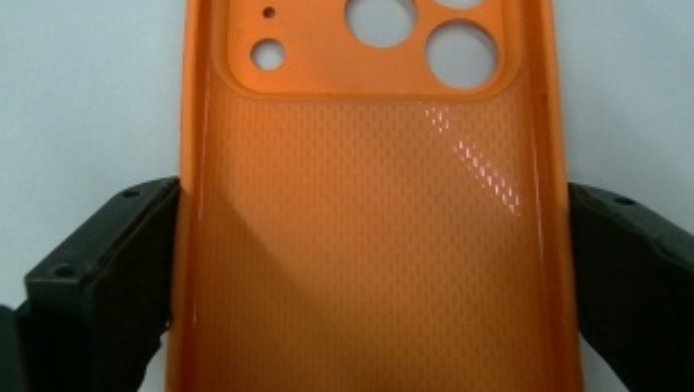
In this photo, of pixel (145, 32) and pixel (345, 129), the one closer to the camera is pixel (345, 129).
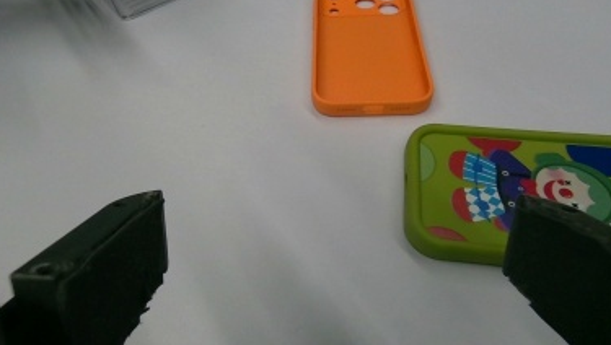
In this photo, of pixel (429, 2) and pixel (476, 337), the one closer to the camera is pixel (476, 337).
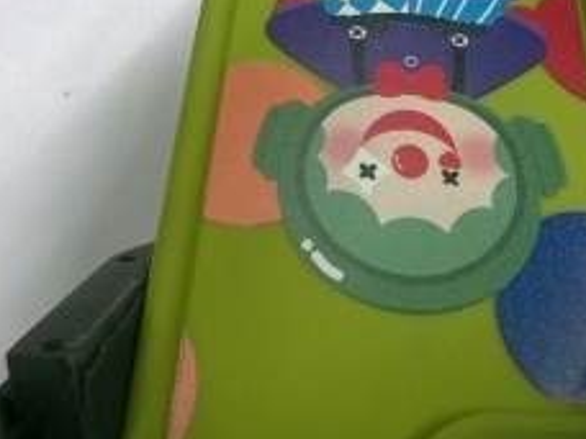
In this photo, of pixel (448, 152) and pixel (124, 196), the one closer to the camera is pixel (448, 152).
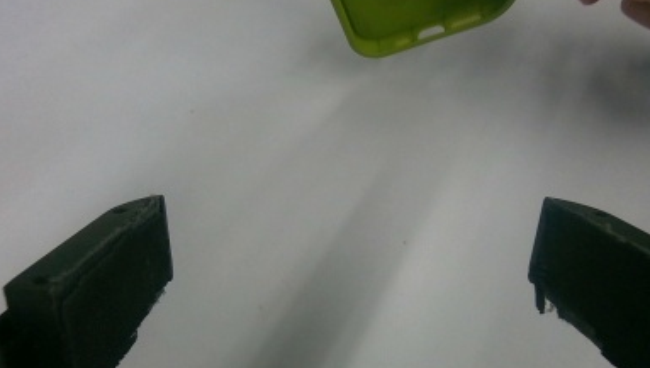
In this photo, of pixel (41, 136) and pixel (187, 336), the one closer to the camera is pixel (187, 336).
